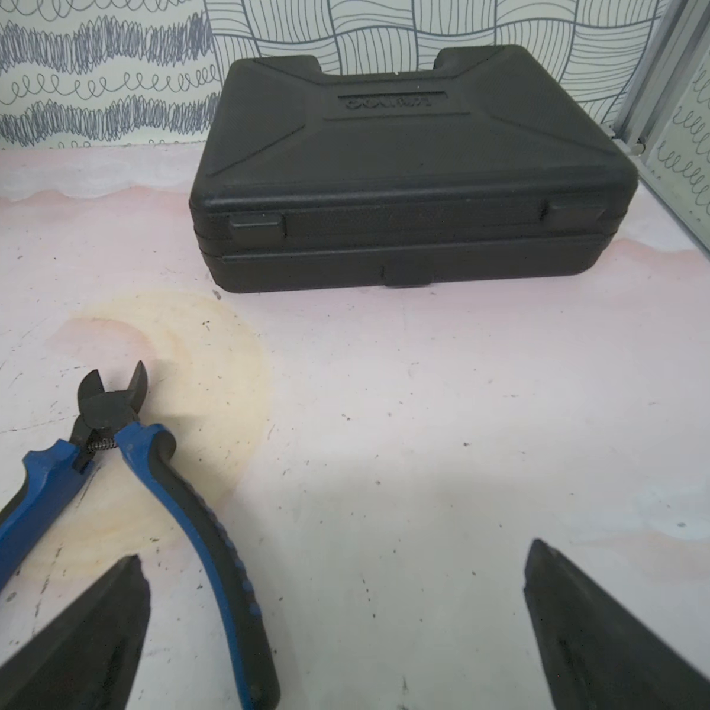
The lateral offset of the blue-handled pliers at (108, 425) from the gripper fingertips is 98 mm left.
The blue-handled pliers at (108, 425) is at a depth of 172 mm.
